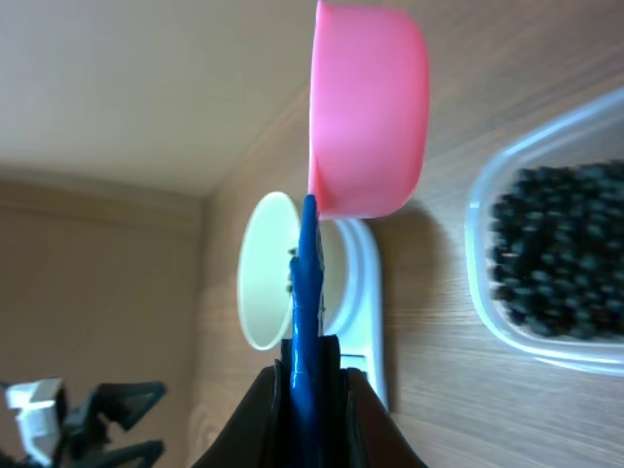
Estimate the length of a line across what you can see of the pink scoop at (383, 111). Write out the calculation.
Actual span ≈ 3.4 cm
Edges: (310, 109), (426, 113)
Apparent span = √((426 - 310)² + (113 - 109)²) = 116 px
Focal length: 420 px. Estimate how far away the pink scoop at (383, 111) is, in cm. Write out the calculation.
Distance = focal length · actual span / apparent span = 420 · 3.4 / 116 = 12.3 cm
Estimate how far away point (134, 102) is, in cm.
73.5
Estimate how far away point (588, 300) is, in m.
0.206
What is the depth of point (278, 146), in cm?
75.0
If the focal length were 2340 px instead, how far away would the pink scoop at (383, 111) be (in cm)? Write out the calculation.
Distance = focal length · actual span / apparent span = 2340 · 3.4 / 116 = 68.6 cm
